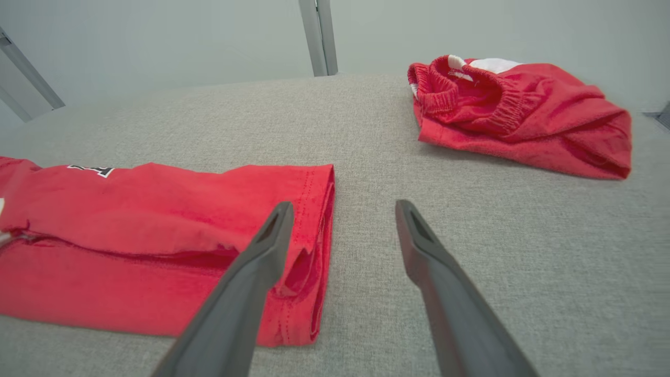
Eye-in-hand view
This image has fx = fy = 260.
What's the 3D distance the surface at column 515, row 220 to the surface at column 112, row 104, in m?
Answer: Roughly 0.598 m.
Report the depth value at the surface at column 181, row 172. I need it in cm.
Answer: Roughly 22.7 cm.
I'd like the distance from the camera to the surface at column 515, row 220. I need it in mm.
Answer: Roughly 170 mm.
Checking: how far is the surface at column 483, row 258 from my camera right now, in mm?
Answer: Roughly 156 mm.
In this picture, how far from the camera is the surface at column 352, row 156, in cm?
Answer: Roughly 23.2 cm.
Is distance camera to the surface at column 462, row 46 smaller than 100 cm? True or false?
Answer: True.
